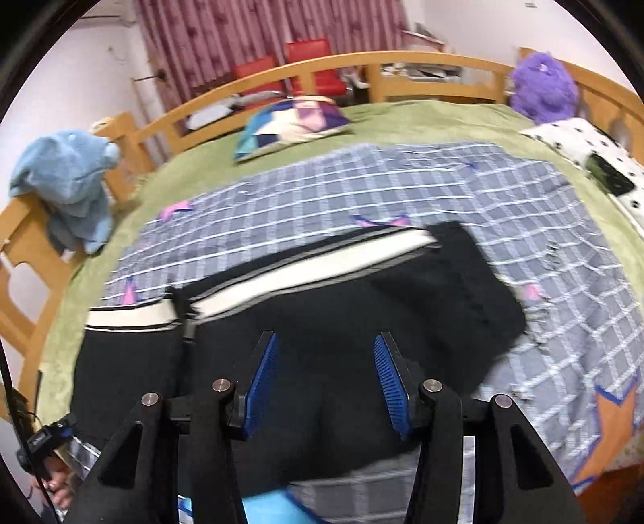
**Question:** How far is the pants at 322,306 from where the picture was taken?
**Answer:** 0.252 m

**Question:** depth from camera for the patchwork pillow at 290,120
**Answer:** 0.628 m

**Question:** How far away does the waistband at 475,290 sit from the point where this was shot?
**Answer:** 0.223 m

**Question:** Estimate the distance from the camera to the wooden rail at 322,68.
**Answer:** 0.709 m

